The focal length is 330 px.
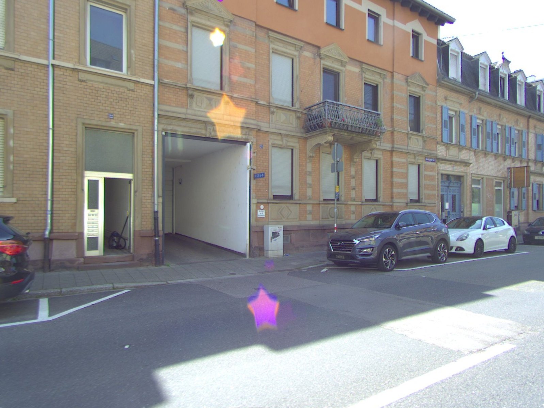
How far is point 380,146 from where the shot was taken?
1527 cm

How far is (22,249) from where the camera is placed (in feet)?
15.9

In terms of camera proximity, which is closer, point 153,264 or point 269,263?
point 153,264

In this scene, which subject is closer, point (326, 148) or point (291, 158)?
point (291, 158)

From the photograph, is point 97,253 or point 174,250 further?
point 174,250

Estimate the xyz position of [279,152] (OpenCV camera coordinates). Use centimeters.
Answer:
(26, -183, 1235)

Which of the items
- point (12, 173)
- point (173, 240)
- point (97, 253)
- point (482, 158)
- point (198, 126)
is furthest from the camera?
point (482, 158)

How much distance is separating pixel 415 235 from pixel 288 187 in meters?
4.66

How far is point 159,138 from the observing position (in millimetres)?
9512

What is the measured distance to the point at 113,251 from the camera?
965 centimetres

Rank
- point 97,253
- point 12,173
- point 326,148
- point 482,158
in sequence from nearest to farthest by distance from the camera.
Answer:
point 12,173, point 97,253, point 326,148, point 482,158

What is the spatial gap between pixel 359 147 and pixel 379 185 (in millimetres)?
2458

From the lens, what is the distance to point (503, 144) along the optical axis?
22260 mm

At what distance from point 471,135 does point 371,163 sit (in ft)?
28.2

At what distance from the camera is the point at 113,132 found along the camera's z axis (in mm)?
9070

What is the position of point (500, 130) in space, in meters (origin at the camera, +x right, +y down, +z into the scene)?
(14.48, -4.51, 21.91)

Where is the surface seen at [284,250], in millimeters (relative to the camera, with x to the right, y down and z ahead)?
(447, 1623, 12076)

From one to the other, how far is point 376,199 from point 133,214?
34.3 ft

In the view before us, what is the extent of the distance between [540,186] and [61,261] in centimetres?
3006

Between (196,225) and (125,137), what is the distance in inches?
247

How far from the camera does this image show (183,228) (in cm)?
1618

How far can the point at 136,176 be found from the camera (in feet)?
30.1

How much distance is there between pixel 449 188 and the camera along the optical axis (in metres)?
18.9
